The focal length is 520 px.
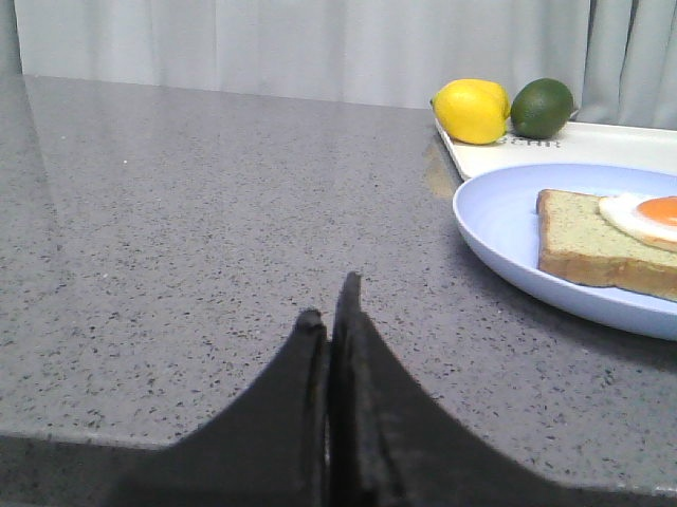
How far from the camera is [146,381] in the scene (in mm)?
215

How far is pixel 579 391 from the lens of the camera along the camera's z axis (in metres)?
0.228

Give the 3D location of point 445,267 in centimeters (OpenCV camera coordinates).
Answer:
(6.6, 2.3, 32.2)

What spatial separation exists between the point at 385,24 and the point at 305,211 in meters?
0.441

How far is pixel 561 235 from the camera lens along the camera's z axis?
1.052 feet

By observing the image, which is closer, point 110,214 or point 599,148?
point 110,214

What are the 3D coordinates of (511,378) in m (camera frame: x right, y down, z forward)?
(0.077, 0.066, 0.232)

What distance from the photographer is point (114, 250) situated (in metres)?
0.313

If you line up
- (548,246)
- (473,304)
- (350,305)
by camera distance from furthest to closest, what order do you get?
(548,246), (473,304), (350,305)

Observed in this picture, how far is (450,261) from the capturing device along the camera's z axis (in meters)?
0.330

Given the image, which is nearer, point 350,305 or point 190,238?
point 350,305

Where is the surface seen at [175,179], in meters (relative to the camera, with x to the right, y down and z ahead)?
(-0.136, -0.042, 0.431)

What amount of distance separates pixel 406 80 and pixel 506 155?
0.253 metres

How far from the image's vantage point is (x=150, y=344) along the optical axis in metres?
0.236

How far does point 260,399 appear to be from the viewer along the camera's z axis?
74 mm

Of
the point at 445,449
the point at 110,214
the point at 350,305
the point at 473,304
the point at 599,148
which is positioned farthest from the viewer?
the point at 599,148

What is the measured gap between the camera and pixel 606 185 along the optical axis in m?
0.421

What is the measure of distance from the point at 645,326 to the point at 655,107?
63.0 cm

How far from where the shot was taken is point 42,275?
0.284 metres

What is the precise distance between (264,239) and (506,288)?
15.4 centimetres

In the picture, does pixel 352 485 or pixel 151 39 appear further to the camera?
pixel 151 39

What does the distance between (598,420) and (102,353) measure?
0.692 feet

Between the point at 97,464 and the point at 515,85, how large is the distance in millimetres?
724
